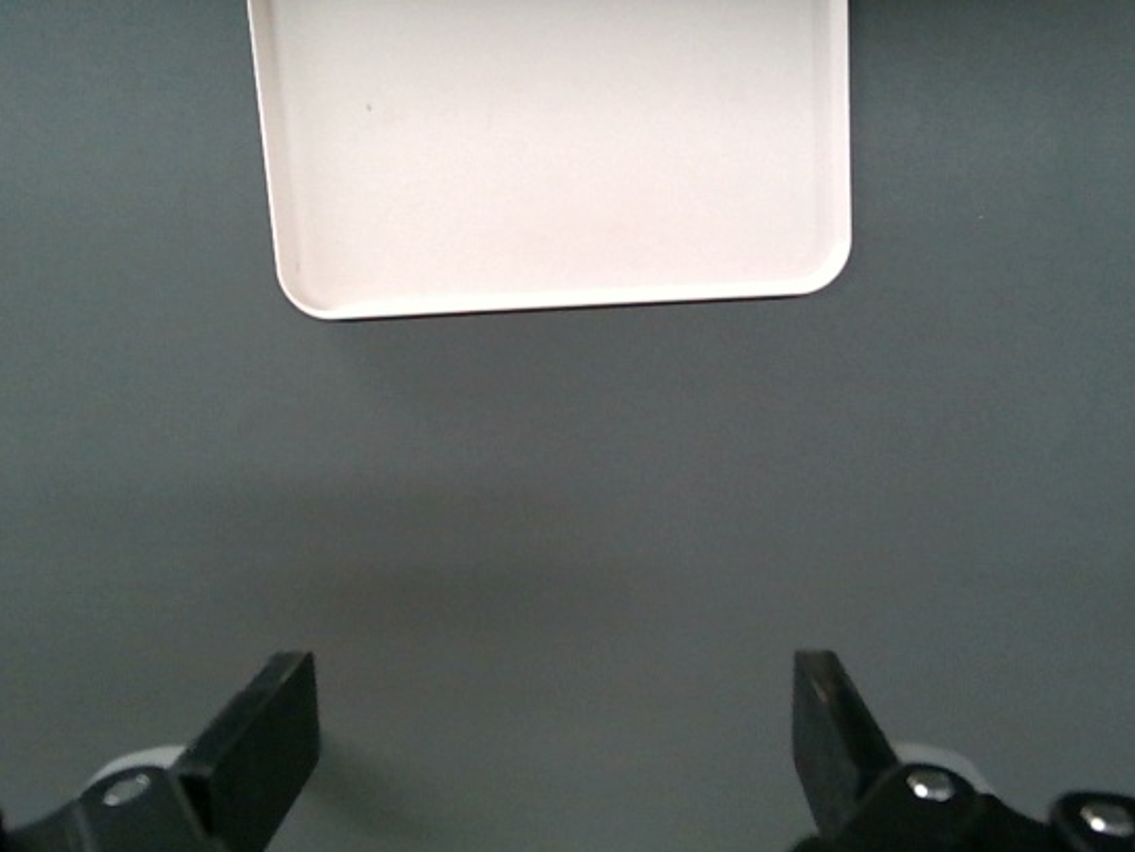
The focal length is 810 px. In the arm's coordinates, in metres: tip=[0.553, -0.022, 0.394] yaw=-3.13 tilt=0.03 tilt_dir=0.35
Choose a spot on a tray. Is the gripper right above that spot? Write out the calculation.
Tray: pixel (542, 93)
Spot straight below the gripper: (603, 384)
Error right in the image ~ -0.035 m
Error up in the image ~ 0.189 m
Image right, in the arm's axes = (cos(yaw), sin(yaw)) = (cos(-3.13), sin(-3.13)) = (-1.000, -0.012)
Image up, in the arm's axes = (-sin(yaw), cos(yaw)) = (0.012, -1.000)
Move = error right * image right + error up * image up = -0.035 * (-1.000, -0.012) + 0.189 * (0.012, -1.000) = (0.037, -0.189) m
New position = tip + move = (0.553, -0.022) + (0.037, -0.189) = (0.590, -0.211) m
Distance to move = sqrt(0.037**2 + (-0.189)**2) = 0.193 m
Lined up (within 0.02 m)? 0.193 >= 0.02, so no
